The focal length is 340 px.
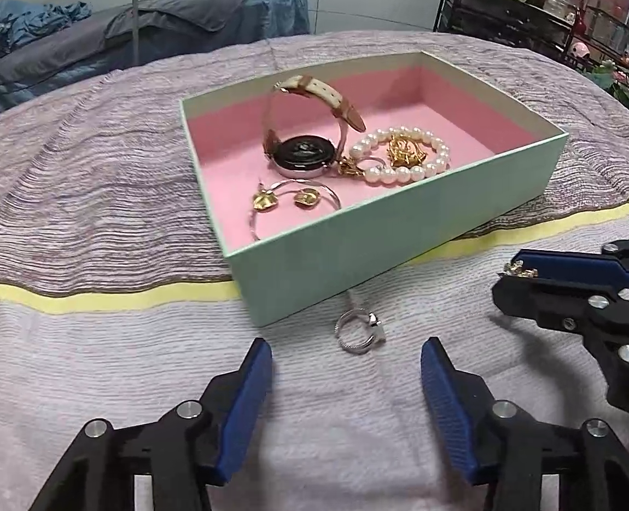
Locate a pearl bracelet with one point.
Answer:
[403, 156]

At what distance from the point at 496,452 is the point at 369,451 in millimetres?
54

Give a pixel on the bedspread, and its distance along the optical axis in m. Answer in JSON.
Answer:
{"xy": [71, 210], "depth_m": 0.186}

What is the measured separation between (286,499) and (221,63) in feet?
1.38

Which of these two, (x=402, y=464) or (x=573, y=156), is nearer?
(x=402, y=464)

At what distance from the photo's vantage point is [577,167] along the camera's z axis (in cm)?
20.4

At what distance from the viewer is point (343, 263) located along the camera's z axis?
0.13 meters

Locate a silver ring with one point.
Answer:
(357, 331)

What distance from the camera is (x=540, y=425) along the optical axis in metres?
0.06

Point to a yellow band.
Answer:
[71, 301]

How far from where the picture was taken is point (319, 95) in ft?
0.55

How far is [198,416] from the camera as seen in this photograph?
7.5 cm

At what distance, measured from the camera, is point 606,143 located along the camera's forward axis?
0.783 ft

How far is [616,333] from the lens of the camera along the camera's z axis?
7.0 centimetres

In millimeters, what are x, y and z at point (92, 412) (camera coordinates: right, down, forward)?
(-94, 64, 106)

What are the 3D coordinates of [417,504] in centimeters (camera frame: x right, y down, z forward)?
(3.3, 8.6, 8.8)

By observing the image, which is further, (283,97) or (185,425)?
(283,97)

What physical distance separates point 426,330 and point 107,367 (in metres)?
0.14

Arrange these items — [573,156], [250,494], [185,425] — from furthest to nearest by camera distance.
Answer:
1. [573,156]
2. [250,494]
3. [185,425]

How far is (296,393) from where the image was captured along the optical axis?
120 mm

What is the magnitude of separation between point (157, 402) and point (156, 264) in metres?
0.07

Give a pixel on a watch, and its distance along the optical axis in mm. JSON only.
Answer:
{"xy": [304, 153], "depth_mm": 206}

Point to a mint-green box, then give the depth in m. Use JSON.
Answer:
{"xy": [401, 238], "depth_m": 0.140}
